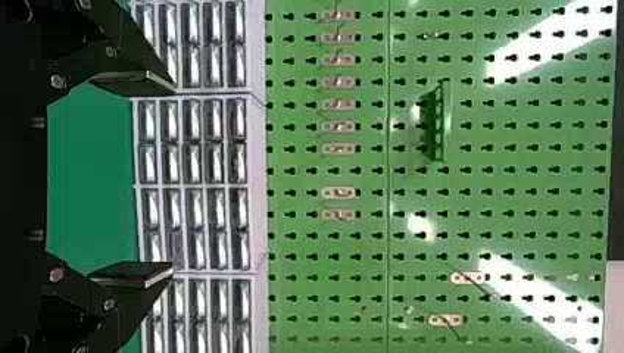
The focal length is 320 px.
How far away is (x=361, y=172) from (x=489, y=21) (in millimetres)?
437

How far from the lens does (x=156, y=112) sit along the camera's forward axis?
1.874 ft

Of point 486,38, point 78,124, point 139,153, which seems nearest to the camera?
point 78,124

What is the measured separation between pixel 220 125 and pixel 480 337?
2.413 ft

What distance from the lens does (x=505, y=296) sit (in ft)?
2.39

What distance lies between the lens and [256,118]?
62.0 cm

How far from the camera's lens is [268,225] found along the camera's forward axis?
0.73 metres

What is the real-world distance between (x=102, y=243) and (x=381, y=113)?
0.59 m

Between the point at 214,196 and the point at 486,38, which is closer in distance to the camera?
the point at 214,196

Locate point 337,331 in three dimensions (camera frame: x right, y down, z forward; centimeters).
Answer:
(5.7, 35.5, 73.8)

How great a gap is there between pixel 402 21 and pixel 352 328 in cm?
70.8

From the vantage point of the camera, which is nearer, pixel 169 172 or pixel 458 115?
pixel 169 172

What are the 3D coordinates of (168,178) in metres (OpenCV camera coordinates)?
(-0.264, -0.001, 0.578)

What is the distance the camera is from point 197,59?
568 mm

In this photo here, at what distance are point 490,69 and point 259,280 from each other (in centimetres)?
67.5

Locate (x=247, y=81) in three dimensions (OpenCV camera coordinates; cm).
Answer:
(-11.8, -17.6, 57.0)

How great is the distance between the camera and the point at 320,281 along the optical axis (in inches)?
29.01

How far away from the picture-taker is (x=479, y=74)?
70.1 centimetres

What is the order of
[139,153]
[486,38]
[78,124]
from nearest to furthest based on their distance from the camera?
1. [78,124]
2. [139,153]
3. [486,38]

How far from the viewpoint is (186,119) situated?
0.57 metres

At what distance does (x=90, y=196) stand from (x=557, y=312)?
963 millimetres

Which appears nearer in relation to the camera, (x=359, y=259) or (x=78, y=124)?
(x=78, y=124)

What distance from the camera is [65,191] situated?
1.408 feet
